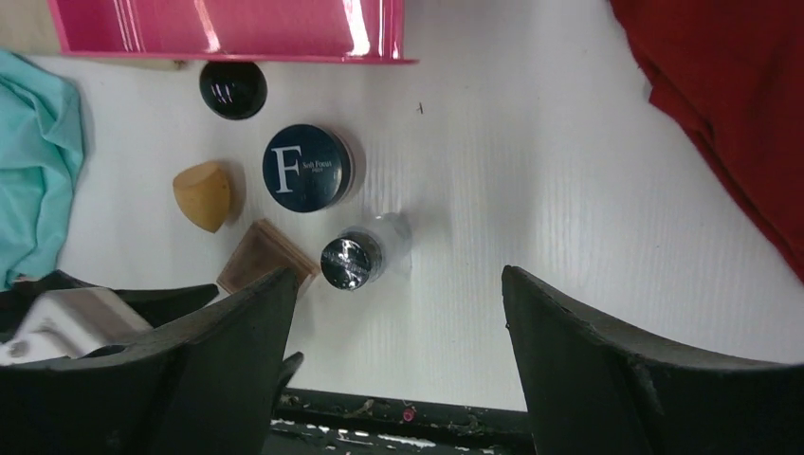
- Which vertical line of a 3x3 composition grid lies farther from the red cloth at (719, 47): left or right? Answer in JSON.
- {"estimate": "left"}
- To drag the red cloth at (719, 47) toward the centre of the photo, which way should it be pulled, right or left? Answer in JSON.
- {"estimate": "left"}
